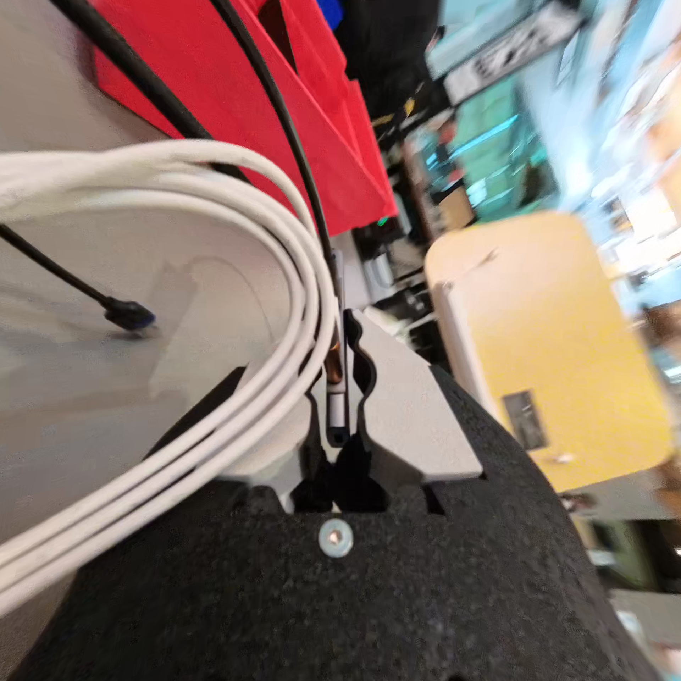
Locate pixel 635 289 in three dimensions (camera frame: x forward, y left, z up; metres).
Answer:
(4.027, -4.152, 0.722)

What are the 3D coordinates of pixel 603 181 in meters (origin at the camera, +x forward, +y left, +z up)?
(3.893, -3.588, 2.163)

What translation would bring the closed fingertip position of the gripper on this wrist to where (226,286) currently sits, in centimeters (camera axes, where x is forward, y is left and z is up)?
(6.8, 8.7, 2.7)

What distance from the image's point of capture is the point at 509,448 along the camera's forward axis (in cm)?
6.9

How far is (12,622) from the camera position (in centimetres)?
9.5

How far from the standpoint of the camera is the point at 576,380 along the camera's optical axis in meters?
0.35

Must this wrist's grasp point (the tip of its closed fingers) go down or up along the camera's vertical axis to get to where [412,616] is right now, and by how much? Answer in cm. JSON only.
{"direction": "down", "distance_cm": 5.5}

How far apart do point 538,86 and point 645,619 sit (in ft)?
27.13

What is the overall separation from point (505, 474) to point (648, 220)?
18.126ft

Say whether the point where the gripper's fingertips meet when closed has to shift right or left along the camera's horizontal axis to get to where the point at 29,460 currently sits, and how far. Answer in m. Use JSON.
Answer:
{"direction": "left", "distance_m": 0.118}

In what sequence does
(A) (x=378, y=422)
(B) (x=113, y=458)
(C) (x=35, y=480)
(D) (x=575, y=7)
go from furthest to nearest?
(D) (x=575, y=7), (B) (x=113, y=458), (C) (x=35, y=480), (A) (x=378, y=422)

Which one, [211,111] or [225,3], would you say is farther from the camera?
[211,111]

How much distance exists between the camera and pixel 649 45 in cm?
270.0

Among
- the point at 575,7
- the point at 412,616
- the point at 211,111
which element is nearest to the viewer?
the point at 412,616

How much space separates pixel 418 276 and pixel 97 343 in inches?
100.52

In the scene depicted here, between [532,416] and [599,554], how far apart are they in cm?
538.9

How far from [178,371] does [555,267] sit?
0.45 meters

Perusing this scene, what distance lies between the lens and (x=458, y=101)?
2.399 ft

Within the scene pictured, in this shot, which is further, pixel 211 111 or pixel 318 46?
pixel 318 46

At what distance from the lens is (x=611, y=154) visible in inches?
149.67

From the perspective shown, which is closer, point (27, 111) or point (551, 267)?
point (27, 111)

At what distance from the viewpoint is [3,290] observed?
115mm

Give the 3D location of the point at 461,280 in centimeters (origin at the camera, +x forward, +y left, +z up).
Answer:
(37.1, -15.7, 7.8)

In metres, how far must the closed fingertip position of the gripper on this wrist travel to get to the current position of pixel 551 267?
0.36

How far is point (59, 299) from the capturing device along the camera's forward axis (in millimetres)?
130

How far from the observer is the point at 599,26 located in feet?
10.25

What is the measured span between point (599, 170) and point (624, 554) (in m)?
6.20
